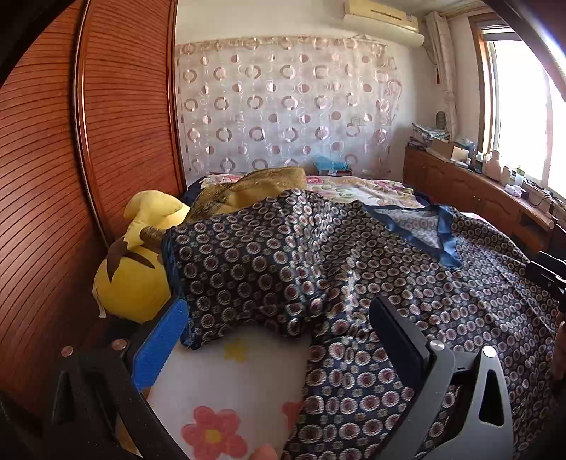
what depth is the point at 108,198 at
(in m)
0.577 m
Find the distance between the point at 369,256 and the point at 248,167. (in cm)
194.5 cm
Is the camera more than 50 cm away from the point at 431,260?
Nope
